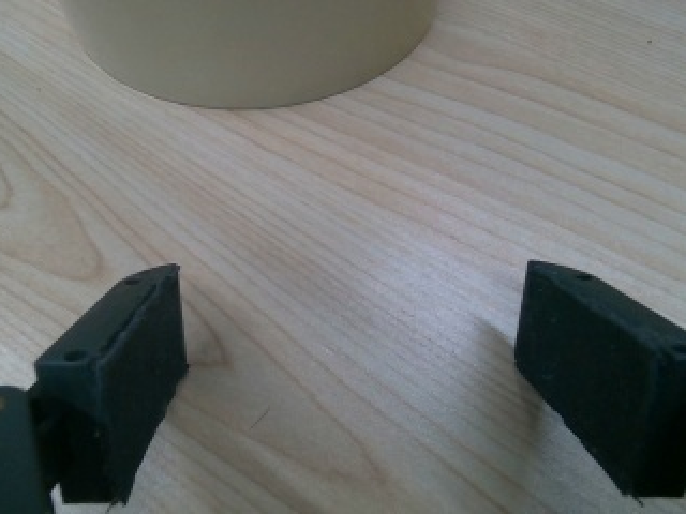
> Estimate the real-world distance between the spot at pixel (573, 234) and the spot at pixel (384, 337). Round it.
2 inches.
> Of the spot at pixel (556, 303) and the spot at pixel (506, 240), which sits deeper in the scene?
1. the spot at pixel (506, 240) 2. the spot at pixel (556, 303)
1.
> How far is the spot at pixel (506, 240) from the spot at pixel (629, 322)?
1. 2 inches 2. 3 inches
1.
